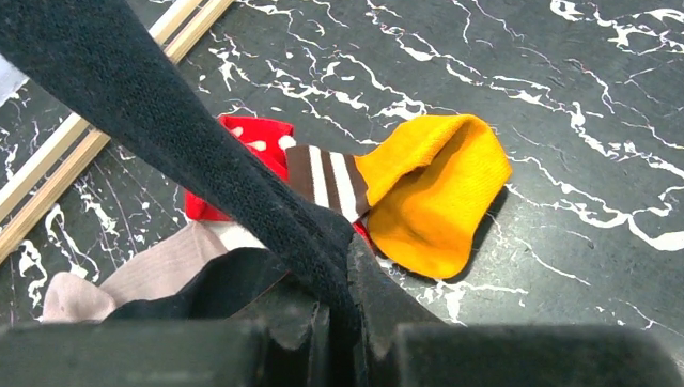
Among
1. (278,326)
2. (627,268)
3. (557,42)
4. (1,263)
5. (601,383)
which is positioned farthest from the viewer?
(1,263)

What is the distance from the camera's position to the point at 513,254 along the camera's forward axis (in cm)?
31.4

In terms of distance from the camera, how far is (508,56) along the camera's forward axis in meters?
0.375

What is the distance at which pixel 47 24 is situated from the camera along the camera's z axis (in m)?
0.061

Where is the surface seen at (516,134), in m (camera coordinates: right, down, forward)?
(0.132, -0.045, 0.347)

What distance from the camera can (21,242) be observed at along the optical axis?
430 mm

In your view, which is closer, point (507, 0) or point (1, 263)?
point (507, 0)

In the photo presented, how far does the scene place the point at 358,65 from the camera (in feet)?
1.346

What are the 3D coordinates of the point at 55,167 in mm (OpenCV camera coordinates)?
(-264, -24, 425)

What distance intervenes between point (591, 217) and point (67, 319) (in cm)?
38.5

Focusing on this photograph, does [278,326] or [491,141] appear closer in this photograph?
[278,326]

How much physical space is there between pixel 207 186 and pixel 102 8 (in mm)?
32

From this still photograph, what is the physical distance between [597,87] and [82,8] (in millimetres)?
367

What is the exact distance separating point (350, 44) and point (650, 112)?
249 mm

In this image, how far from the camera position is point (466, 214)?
11.53 inches

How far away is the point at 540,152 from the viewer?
336mm

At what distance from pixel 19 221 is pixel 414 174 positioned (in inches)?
14.06

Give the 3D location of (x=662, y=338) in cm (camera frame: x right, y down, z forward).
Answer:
(19.2, 8.7, 27.3)

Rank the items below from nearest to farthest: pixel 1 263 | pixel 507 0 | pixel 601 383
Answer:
1. pixel 601 383
2. pixel 507 0
3. pixel 1 263

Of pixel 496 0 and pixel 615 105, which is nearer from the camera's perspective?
pixel 615 105

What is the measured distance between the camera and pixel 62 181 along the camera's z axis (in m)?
0.429

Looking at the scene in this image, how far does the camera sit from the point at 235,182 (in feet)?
0.273

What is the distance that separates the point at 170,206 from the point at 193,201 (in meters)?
0.066
